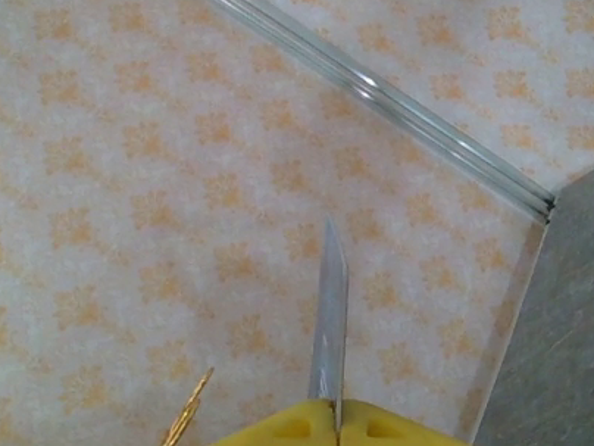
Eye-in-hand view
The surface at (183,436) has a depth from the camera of 66 centimetres.
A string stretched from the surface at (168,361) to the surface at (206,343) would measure 5 centimetres.
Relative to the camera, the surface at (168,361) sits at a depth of 68 centimetres.
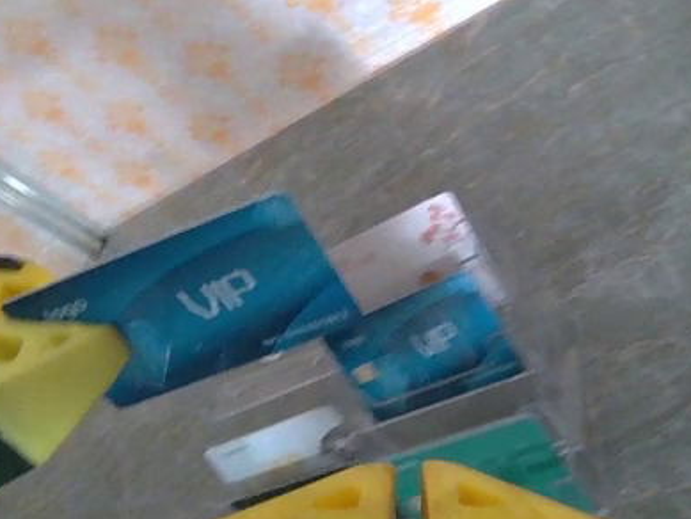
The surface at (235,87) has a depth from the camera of 72 centimetres.
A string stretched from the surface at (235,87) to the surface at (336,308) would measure 56 centimetres.
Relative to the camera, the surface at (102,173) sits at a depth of 87 centimetres.
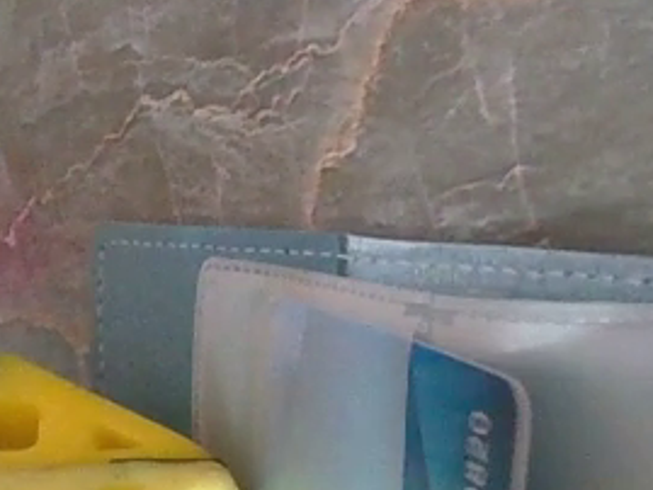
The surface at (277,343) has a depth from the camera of 12 centimetres.
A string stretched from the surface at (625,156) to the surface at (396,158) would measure 3 centimetres.
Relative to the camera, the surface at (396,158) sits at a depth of 11 centimetres.
